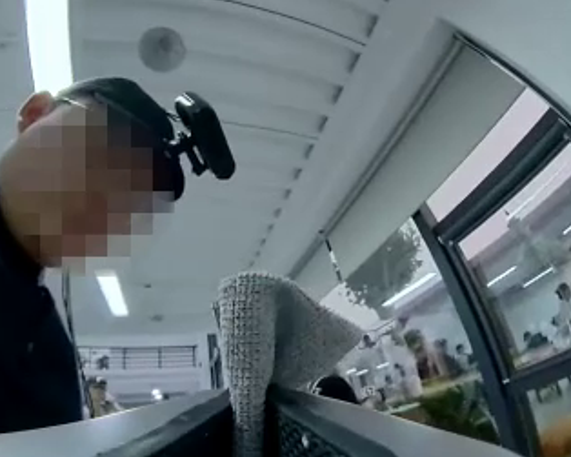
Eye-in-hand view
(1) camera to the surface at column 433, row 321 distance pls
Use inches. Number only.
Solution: 58.4
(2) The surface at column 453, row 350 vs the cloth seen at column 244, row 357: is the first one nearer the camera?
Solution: no
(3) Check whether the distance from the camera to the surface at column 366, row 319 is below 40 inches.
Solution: no
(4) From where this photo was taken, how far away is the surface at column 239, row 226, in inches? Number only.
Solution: 101.8
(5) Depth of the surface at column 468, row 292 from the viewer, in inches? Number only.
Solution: 49.0
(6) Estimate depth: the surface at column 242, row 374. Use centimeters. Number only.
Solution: 8.8
